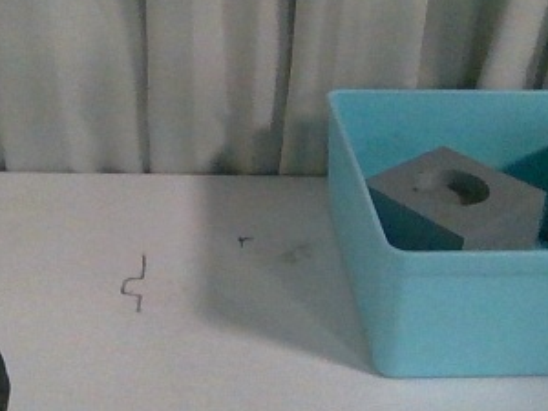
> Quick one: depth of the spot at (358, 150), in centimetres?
approximately 63.1 cm
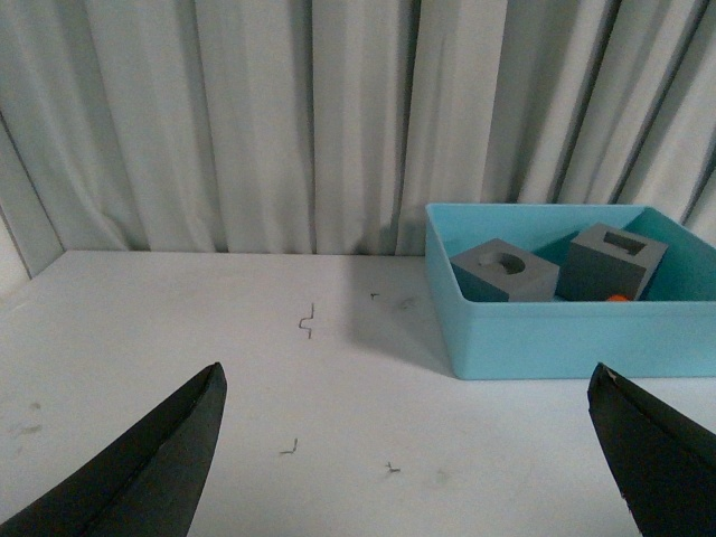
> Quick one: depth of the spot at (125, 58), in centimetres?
approximately 51.0 cm
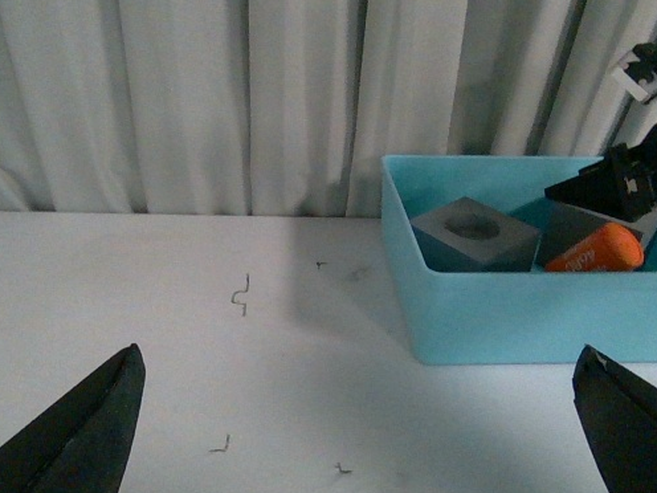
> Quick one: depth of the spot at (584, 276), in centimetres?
approximately 41.2 cm
